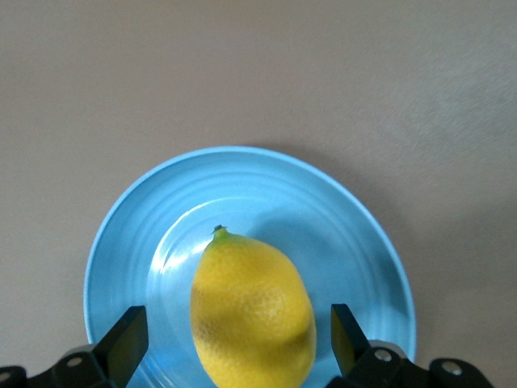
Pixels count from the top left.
<question>Would the gripper still be short of the blue plate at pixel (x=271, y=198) after advancing 0.008 m in the direction it points? Reply YES or NO.</question>
<answer>YES</answer>
<question>Is the blue plate left or right of the gripper, and by how much? Measure in metres.</question>
<answer>Right 0.017 m</answer>
<question>For alignment with the lemon, what lateral step should the arm take? Measure in metres.</question>
<answer>Right 0.008 m</answer>
<question>So how far away from us is the lemon in this picture? Measure in metres.</question>
<answer>0.131 m</answer>
